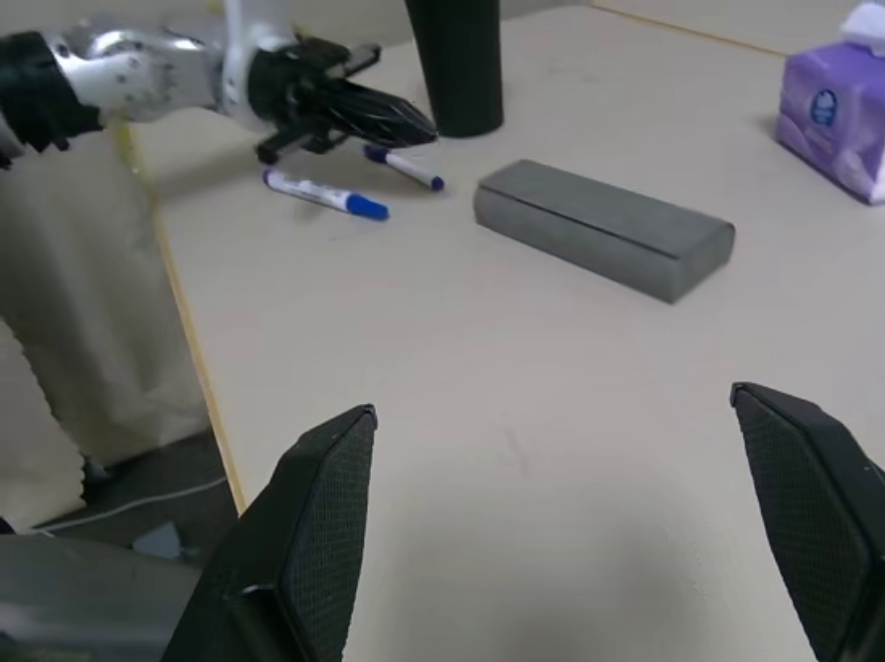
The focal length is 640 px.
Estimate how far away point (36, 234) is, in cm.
101.0
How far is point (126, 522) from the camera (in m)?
1.22
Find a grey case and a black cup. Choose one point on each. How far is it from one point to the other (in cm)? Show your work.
Grey case: pixel (656, 248), depth ≈ 33.0 cm
Black cup: pixel (457, 31), depth ≈ 47.8 cm
Difference in the image plane ≈ 23.0 cm
Depth difference = 47.8 − 33.0 = 14.8 cm
Distance = √(difference in the image plane² + depth difference²) = √(23.0² + 14.8²) = 27.4 cm
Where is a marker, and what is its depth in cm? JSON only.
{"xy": [331, 197], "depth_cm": 45.6}
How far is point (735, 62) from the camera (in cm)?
62.8
